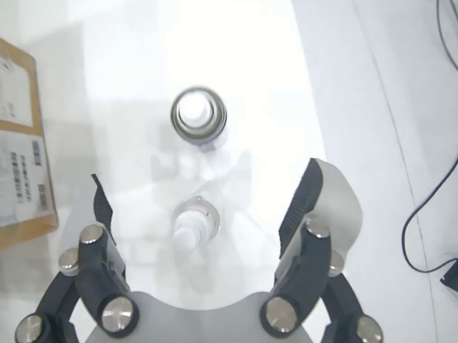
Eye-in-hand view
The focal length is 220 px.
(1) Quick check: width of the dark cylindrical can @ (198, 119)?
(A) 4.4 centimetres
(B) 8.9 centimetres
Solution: (A) 4.4 centimetres
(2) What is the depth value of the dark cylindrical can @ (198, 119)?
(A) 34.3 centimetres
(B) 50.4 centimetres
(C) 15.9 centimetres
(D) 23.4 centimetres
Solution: (C) 15.9 centimetres
